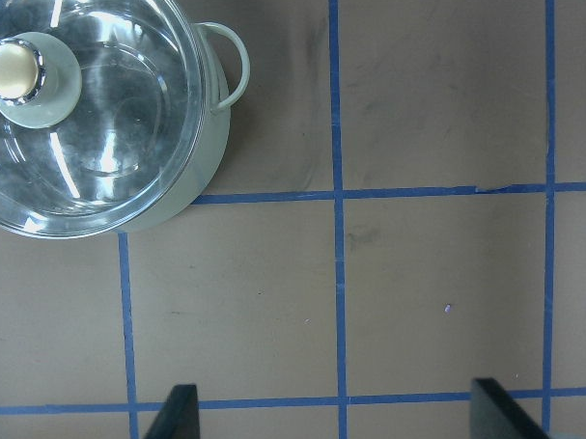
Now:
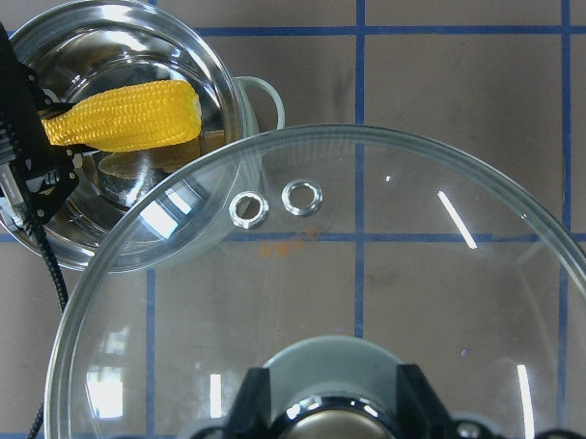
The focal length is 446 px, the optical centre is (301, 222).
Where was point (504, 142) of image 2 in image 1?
[486, 90]
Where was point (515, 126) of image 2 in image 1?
[497, 73]
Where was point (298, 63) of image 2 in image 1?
[268, 11]
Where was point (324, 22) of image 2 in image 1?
out of view
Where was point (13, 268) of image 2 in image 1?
out of view
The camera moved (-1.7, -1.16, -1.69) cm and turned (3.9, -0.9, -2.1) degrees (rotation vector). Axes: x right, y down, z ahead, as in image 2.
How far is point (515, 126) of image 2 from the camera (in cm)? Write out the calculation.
Same point in image 1: (497, 73)
Lens distortion: small
With the camera's turn undone = (497, 73) rotated by (-3.9, 0.9, 2.1) degrees = (506, 112)
Disparity in y = 112 - 126 = -14 px
Pixels from centre = 112 - 222 = -110 px
Depth = (focal length · move down - pixels from centre · move ahead) / disparity = (446 · (-1.16) - (-110) · (-1.69)) / (-14) = (-517.36 - 185.9) / (-14) = -703.26 / (-14) = 50.2 cm
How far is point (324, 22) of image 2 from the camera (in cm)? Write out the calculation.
Same point in image 1: out of view, so can't triangulate
Estimated depth ≈ 50.2 cm
